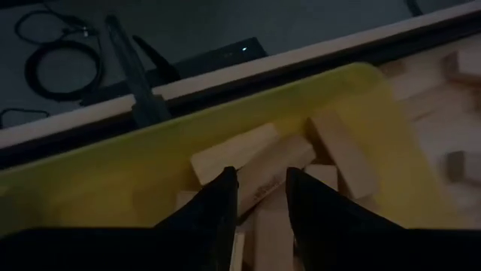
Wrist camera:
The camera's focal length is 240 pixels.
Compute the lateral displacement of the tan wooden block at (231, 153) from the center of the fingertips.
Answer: left: 1.9 centimeters
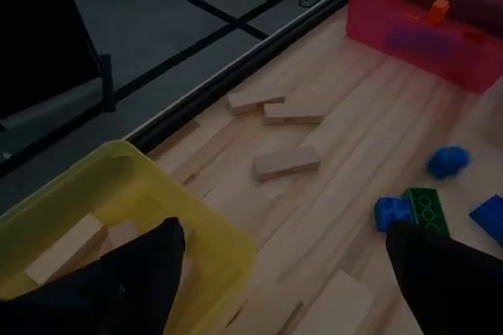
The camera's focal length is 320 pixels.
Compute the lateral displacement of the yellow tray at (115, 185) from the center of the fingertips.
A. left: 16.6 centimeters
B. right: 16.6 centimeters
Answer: A
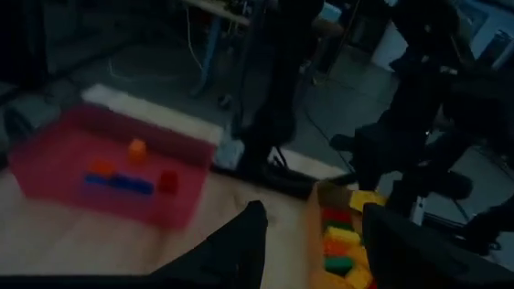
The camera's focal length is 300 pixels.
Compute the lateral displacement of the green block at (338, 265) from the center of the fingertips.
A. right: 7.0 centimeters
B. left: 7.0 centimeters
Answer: A
